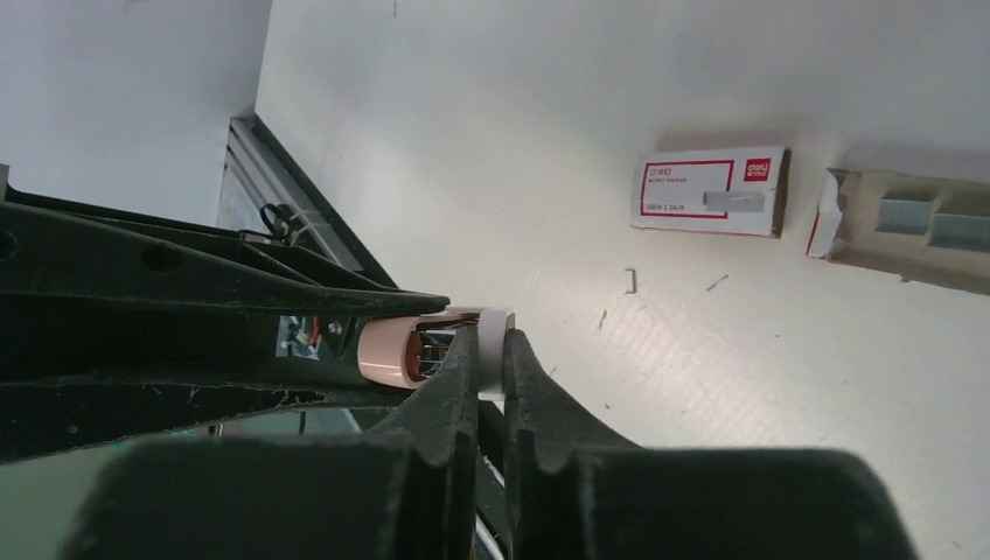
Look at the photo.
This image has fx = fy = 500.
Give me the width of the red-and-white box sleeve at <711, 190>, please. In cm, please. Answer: Roughly 3.8 centimeters
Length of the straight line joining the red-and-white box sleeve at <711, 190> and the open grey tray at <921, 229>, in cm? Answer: Roughly 7.7 centimeters
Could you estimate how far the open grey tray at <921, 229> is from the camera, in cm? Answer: Roughly 18.4 centimeters
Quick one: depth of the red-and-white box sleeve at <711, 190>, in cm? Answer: Roughly 22.4 centimeters
